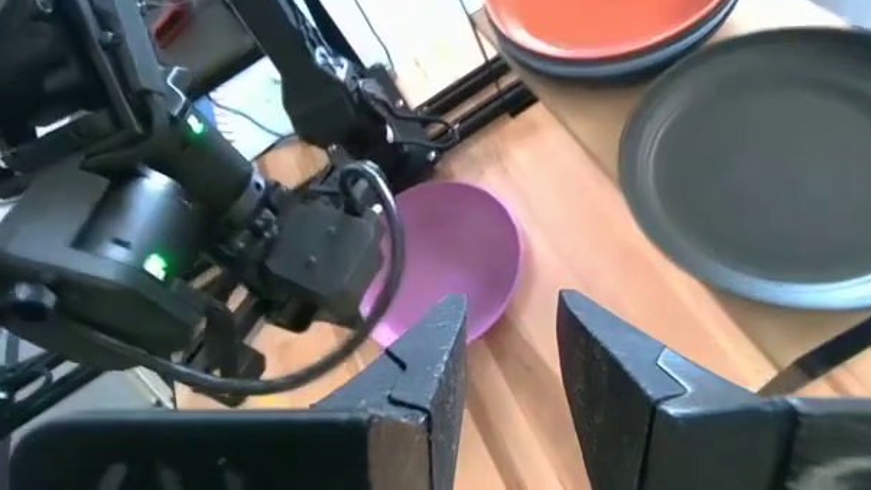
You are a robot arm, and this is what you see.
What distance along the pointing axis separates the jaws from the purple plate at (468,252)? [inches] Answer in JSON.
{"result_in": 14.9}
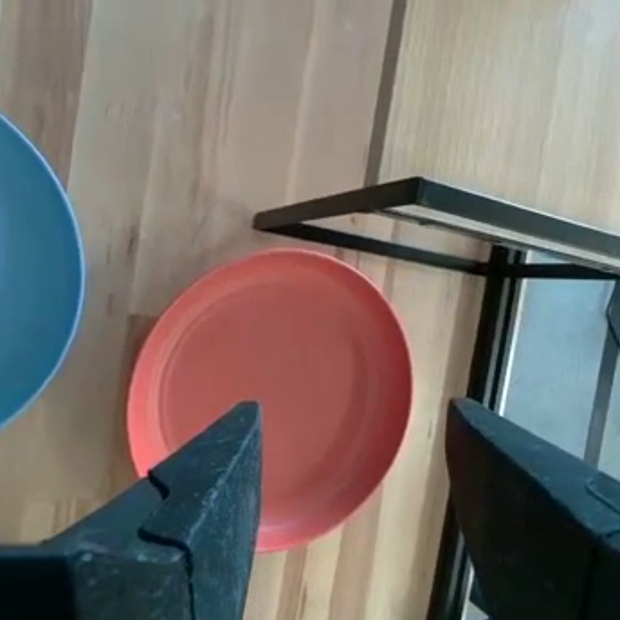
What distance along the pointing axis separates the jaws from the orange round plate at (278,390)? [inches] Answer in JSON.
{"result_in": 10.4}
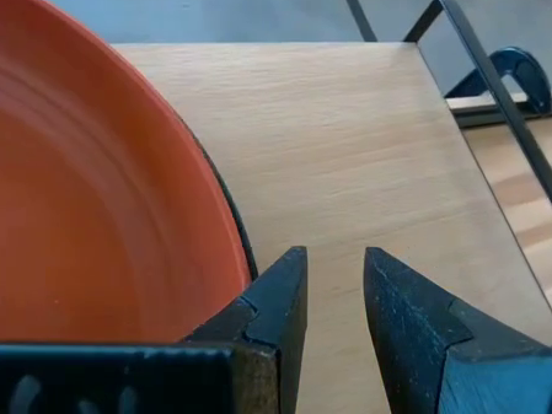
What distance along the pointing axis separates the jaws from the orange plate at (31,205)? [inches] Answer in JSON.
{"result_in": 1.0}
